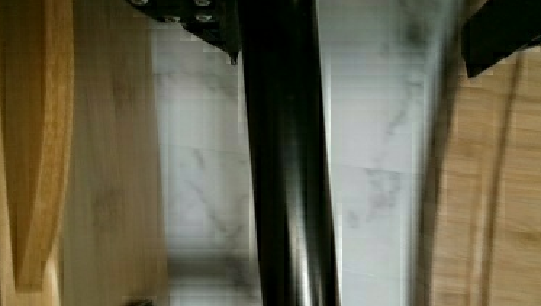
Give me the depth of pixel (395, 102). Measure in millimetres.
205 millimetres.

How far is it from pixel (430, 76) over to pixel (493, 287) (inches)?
3.8 inches.

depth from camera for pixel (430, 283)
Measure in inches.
7.5 inches.

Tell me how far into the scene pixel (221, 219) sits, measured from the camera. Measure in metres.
0.205 metres.

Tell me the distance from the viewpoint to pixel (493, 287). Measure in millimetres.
192 millimetres.

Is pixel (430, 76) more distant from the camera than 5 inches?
Yes.

